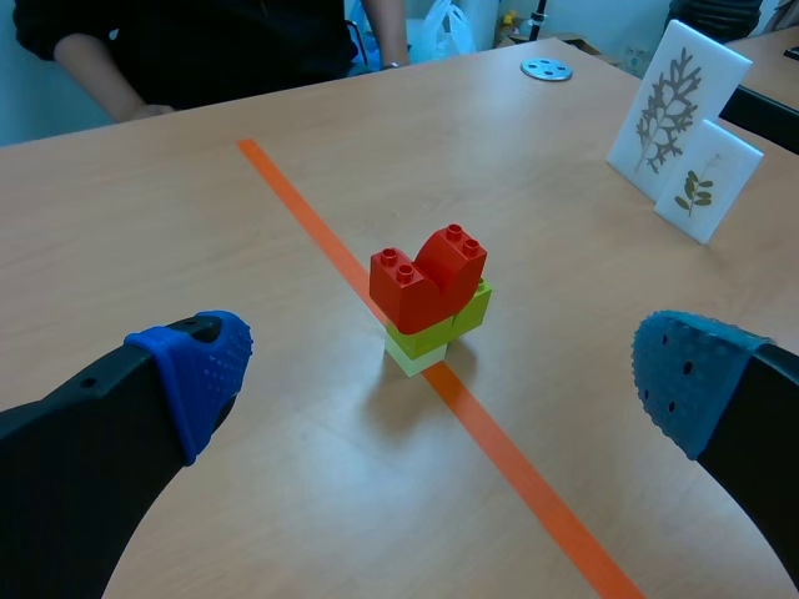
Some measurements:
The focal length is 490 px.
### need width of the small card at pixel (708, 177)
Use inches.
Approximately 2.4 in

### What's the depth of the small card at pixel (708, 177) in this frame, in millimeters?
Approximately 439 mm

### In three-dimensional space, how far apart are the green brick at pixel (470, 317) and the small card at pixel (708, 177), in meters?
Approximately 0.282 m

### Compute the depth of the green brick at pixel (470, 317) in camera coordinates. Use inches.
Approximately 13.1 in

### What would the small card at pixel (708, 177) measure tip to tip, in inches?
Approximately 3.6 in

